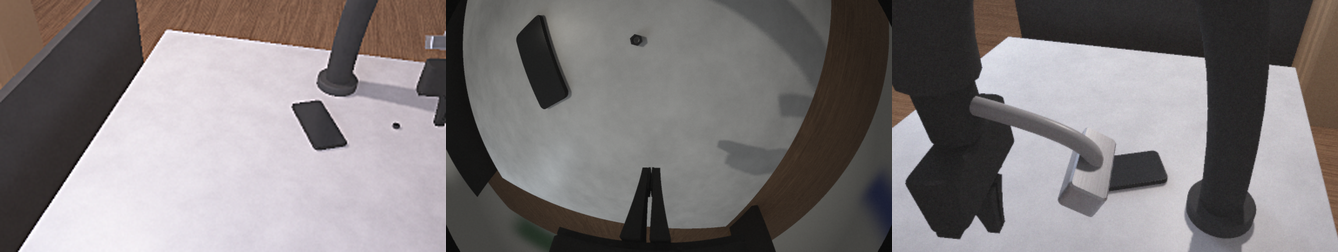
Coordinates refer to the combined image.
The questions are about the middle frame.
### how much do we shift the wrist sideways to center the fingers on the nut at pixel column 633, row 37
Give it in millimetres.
left 23 mm

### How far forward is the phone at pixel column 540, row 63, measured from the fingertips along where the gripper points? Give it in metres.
0.094 m

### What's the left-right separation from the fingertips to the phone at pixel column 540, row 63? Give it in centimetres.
left 16.9 cm

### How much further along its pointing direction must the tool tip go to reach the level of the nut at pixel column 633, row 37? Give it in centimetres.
9.4 cm

